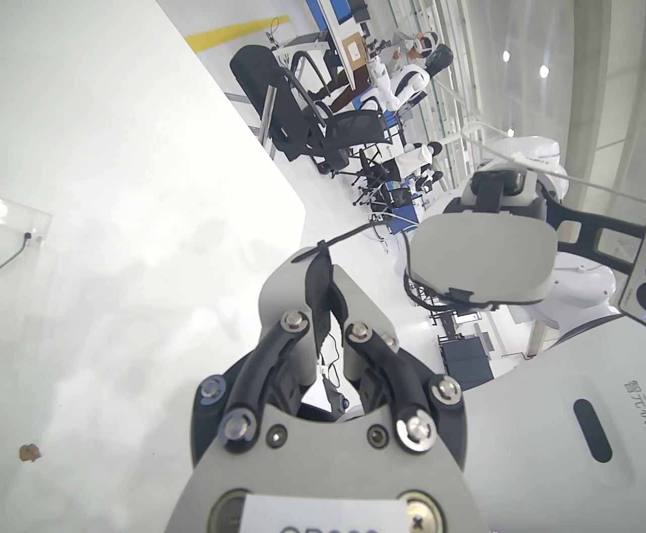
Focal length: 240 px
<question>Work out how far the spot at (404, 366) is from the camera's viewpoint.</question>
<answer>3.0in, roughly.</answer>
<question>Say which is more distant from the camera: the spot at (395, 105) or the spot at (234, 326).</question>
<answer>The spot at (395, 105) is the farther one.</answer>
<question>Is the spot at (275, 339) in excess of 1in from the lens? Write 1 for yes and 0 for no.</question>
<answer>1</answer>
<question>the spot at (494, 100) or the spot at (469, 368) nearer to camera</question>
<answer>The spot at (494, 100), I think.</answer>
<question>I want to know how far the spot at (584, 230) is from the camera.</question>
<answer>I'd estimate 6.5in.</answer>
